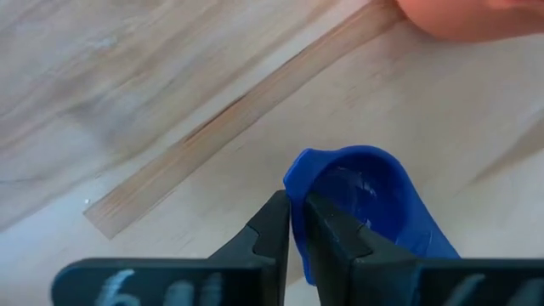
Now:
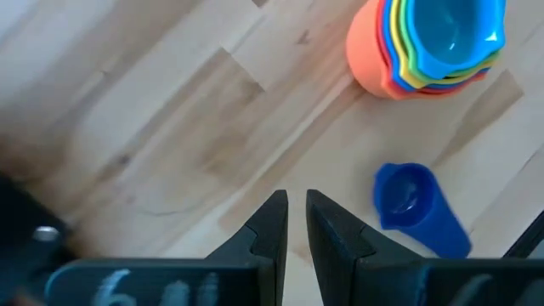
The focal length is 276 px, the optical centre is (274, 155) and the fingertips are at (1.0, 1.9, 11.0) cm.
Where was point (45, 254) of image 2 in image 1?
out of view
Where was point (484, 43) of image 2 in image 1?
out of view
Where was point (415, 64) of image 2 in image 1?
out of view
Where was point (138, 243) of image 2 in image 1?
out of view
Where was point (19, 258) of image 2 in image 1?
out of view
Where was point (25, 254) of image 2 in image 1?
out of view
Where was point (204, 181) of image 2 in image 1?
[63, 135]
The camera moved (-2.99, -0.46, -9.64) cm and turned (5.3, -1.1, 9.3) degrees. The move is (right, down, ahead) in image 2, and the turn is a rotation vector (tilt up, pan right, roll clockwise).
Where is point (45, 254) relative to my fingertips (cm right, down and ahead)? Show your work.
In image 1: out of view, so can't triangulate
Estimated depth ~ 16.8 cm
Right of the camera ~ -14.1 cm
Down from the camera ~ 6.1 cm
Offset = (right, down, depth) - fingertips = (-14.1, 6.1, 16.8) - (1.0, 1.9, 11.0) = (-15.1, 4.2, 5.8) cm
Between the fingers? no
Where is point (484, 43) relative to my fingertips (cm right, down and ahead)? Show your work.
In image 1: out of view, so can't triangulate
Estimated depth ~ 16.4 cm
Right of the camera ~ 12.7 cm
Down from the camera ~ -6.7 cm
Offset = (right, down, depth) - fingertips = (12.7, -6.7, 16.4) - (1.0, 1.9, 11.0) = (11.7, -8.6, 5.4) cm
Between the fingers? no
